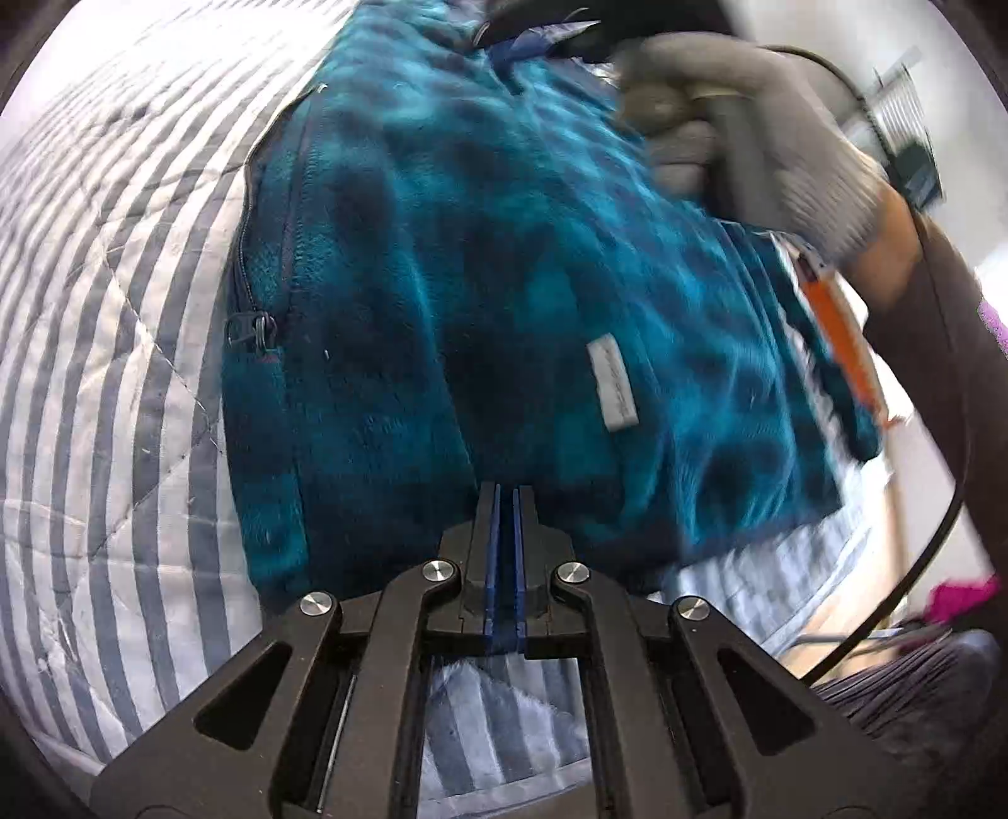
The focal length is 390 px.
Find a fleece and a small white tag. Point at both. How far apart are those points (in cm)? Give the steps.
Fleece: at (479, 303), depth ≈ 13.2 cm
Small white tag: at (613, 385), depth ≈ 13.5 cm
Offset across the image ≈ 5.5 cm
Depth offset = 13.5 − 13.2 = 0.3 cm
Total distance = √(offset across the image² + depth offset²) = √(5.5² + 0.3²) = 5.5 cm
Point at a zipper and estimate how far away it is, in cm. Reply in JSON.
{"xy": [252, 328], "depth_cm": 9.1}
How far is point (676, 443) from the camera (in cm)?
14.4
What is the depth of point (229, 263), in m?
0.113
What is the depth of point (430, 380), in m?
0.114
